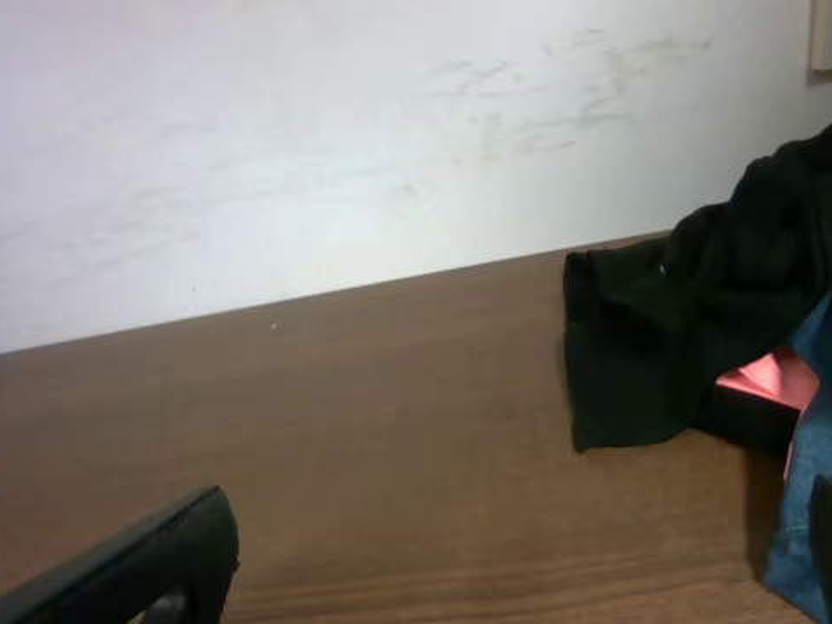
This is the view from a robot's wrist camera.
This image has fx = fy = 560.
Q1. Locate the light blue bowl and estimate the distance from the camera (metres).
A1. I can't answer that: there isn't a light blue bowl in the photo.

Q2. how much to nudge the hand left or right for the crumpled black shirt at (732, 295)
Reply in plain English.
A2. My estimate is 0.135m right.

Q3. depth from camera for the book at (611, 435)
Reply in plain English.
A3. I can't see the book here.

